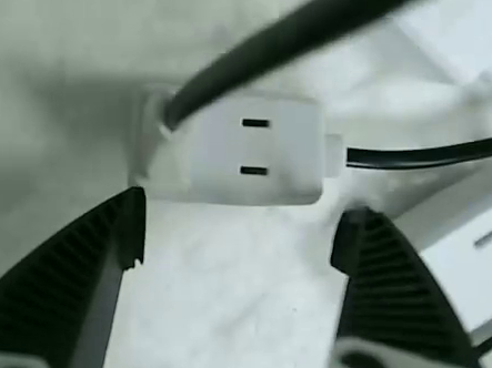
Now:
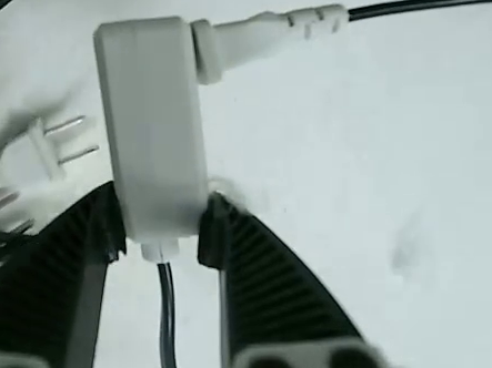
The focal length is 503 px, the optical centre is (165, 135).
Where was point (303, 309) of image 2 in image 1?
on the gripper
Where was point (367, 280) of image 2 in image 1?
out of view
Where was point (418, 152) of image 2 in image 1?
out of view
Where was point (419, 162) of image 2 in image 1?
out of view
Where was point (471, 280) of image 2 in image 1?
out of view
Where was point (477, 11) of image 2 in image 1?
out of view
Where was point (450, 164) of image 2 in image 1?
out of view
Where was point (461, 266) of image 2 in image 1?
out of view
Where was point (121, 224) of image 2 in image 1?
on the gripper
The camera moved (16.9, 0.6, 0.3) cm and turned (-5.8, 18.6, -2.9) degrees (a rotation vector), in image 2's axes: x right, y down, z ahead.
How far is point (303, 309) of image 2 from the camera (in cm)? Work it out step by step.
Same point in image 1: it moves with the camera, so can't triangulate
Depth by eye ≈ 9.1 cm
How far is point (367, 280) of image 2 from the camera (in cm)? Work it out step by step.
Same point in image 1: out of view, so can't triangulate
Depth by eye ≈ 27.3 cm
